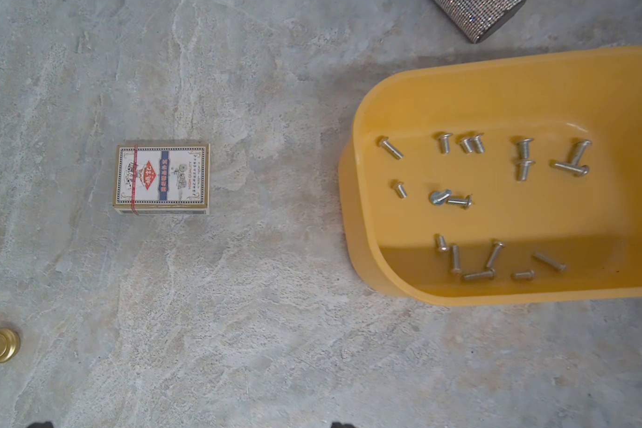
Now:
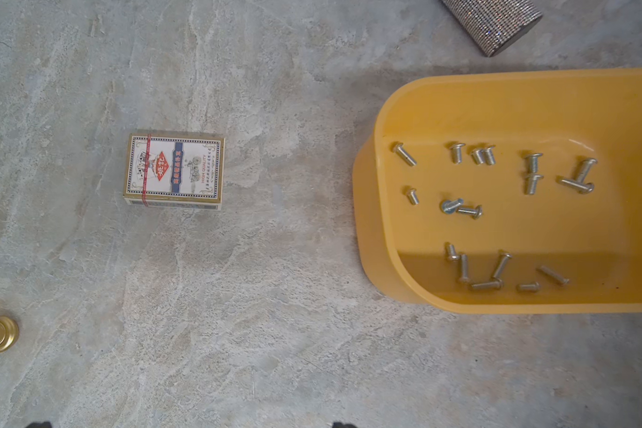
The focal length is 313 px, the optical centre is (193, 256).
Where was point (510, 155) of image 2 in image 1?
[500, 141]
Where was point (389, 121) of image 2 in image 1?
[371, 116]
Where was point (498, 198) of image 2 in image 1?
[489, 186]
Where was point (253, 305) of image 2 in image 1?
[244, 307]
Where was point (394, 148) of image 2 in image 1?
[380, 143]
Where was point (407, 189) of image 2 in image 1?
[394, 182]
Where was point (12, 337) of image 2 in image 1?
[13, 348]
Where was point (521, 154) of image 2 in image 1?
[512, 140]
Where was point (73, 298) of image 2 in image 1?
[70, 307]
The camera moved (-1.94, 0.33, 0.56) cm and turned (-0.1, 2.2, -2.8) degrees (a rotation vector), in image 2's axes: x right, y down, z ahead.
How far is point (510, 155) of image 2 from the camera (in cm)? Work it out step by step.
In image 1: (500, 141)
Lens distortion: small, but non-square pixels can throw off triangulation
Depth ≈ 27.9 cm
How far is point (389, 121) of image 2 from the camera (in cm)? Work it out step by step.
In image 1: (371, 116)
Lens distortion: small, but non-square pixels can throw off triangulation
Depth ≈ 26.0 cm
